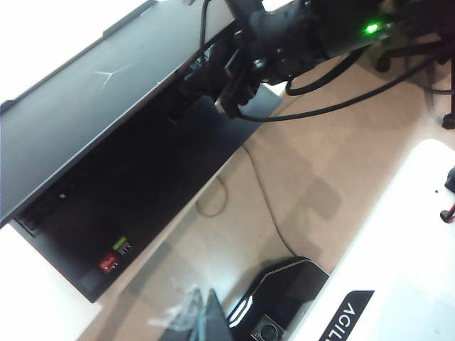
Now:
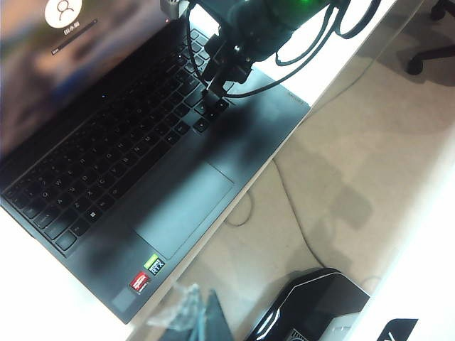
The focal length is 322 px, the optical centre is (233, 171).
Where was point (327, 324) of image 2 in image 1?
[296, 309]
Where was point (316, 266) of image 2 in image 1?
[288, 255]
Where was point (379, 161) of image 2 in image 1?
[348, 154]
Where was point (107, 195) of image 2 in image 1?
[78, 177]
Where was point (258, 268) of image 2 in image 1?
[231, 257]
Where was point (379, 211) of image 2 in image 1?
[347, 202]
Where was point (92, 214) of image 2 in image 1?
[62, 196]
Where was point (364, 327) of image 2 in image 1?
[324, 301]
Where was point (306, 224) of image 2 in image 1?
[278, 215]
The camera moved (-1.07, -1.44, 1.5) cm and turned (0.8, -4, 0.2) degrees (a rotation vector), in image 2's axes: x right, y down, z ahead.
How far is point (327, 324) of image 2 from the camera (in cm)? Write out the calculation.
Match in image 1: (296, 309)
Lens distortion: small
With the camera's turn undone = (296, 309) rotated by (-0.8, 4, -0.2) degrees = (321, 316)
Disparity in y = 316 - 324 = -8 px, too small to triangulate
Depth by eye ≈ 95.5 cm
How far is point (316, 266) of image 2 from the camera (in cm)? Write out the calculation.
Match in image 1: (288, 255)
Lens distortion: small
With the camera's turn undone = (288, 255) rotated by (-0.8, 4, -0.2) degrees = (312, 261)
Disparity in y = 261 - 266 = -5 px, too small to triangulate
Depth by eye ≈ 112.8 cm
